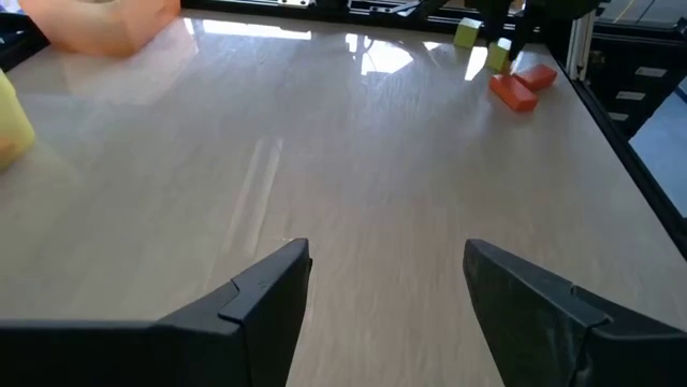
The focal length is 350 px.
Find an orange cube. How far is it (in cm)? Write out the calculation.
Location: (507, 86)
Edges: (494, 76), (532, 109)
Span in the image = √((532 - 494)² + (109 - 76)²) = 50 px
Physical span ≈ 6.5 cm
Depth = focal length · physical span / span in the image = 350 · 6.5 / 50 = 45.5 cm
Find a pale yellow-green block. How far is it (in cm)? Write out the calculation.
Location: (468, 27)
Edges: (462, 46), (471, 20)
Span in the image = √((471 - 462)² + (46 - 20)²) = 28 px
Physical span ≈ 3.9 cm
Depth = focal length · physical span / span in the image = 350 · 3.9 / 28 = 48.8 cm
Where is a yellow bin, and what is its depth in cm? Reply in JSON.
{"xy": [17, 135], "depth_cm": 31.7}
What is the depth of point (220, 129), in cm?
36.8
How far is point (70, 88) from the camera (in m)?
0.400
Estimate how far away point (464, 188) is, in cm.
33.1
